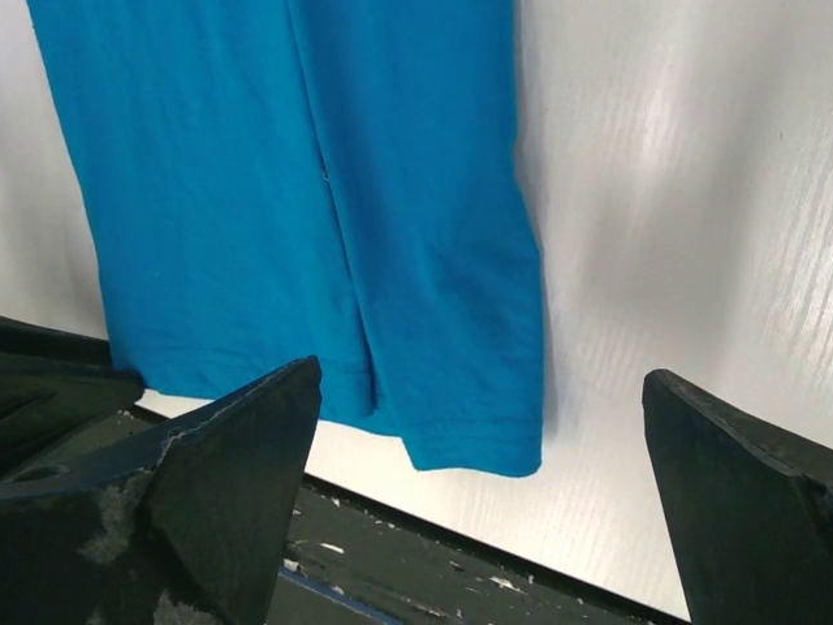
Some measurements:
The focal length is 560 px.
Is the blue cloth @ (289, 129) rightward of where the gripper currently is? No
